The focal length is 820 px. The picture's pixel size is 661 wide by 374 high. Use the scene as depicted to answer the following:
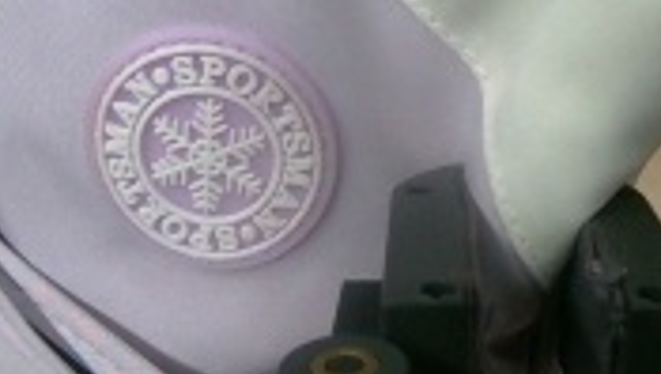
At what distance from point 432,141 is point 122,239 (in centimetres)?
3.7

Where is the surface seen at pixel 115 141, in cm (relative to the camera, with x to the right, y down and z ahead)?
(-2.3, -0.5, 9.4)

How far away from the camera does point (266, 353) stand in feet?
0.319

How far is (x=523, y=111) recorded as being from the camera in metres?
0.088

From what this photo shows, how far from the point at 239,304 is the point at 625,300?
4.4 cm

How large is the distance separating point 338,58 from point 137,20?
0.021 m

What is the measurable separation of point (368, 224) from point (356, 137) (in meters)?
0.010

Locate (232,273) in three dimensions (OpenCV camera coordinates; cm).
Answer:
(-1.1, 1.0, 9.6)

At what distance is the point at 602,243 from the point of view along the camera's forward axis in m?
0.084

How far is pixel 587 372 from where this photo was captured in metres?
0.080

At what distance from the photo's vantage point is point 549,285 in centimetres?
9.3

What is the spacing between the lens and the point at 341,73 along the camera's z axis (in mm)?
90

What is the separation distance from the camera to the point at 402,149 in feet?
0.306

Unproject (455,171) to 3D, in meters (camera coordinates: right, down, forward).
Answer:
(0.014, -0.002, 0.093)

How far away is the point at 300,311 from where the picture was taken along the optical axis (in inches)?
3.81

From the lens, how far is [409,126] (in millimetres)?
92
